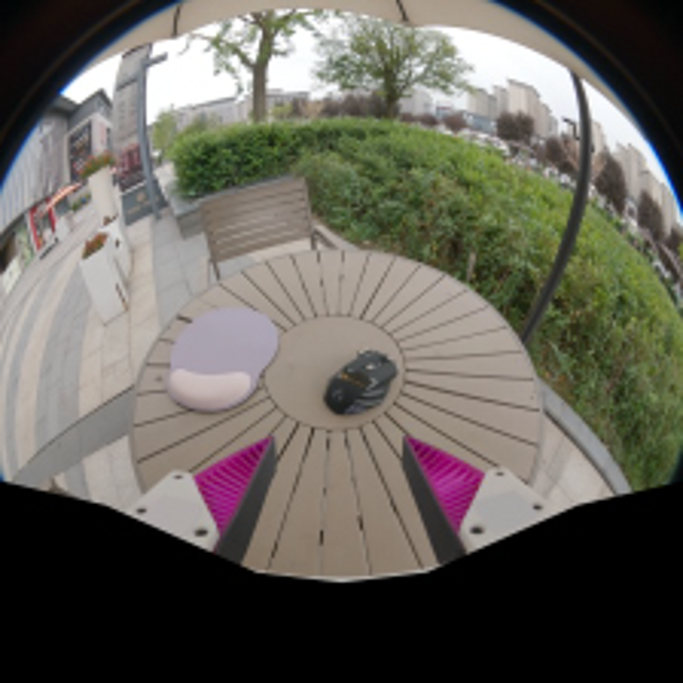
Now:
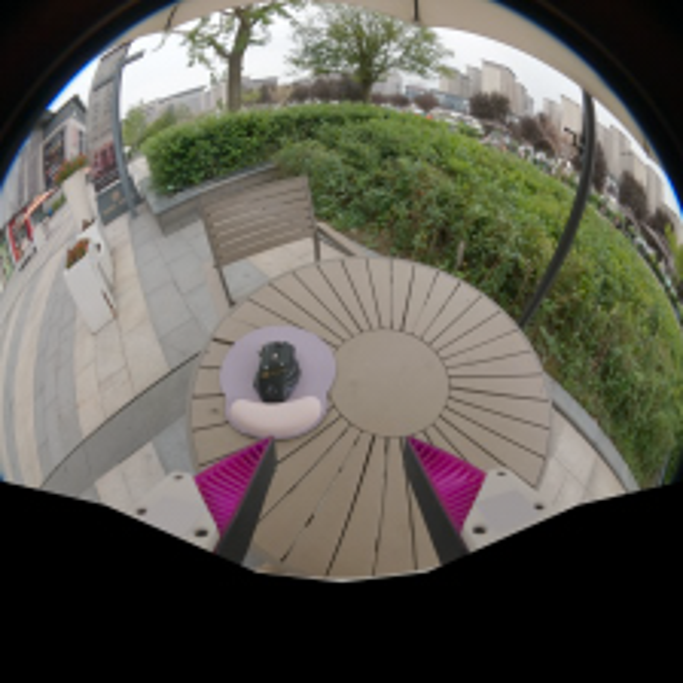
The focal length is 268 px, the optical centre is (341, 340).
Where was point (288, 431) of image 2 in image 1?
[212, 403]
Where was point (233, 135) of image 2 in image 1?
[254, 144]
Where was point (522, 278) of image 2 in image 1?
[535, 291]
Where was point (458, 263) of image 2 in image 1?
[469, 276]
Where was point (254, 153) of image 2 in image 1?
[275, 164]
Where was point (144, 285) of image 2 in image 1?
[158, 282]
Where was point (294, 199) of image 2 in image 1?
[294, 200]
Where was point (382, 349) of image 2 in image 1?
[333, 334]
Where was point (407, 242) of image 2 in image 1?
[418, 254]
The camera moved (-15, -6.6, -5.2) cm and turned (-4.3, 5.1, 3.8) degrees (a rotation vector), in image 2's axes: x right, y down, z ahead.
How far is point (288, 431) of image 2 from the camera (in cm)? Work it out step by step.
In image 1: (212, 403)
Lens distortion: too large to triangulate
Depth ≈ 42.8 cm
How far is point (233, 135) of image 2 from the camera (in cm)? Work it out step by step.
In image 1: (254, 144)
Lens distortion: too large to triangulate
Depth ≈ 228.0 cm
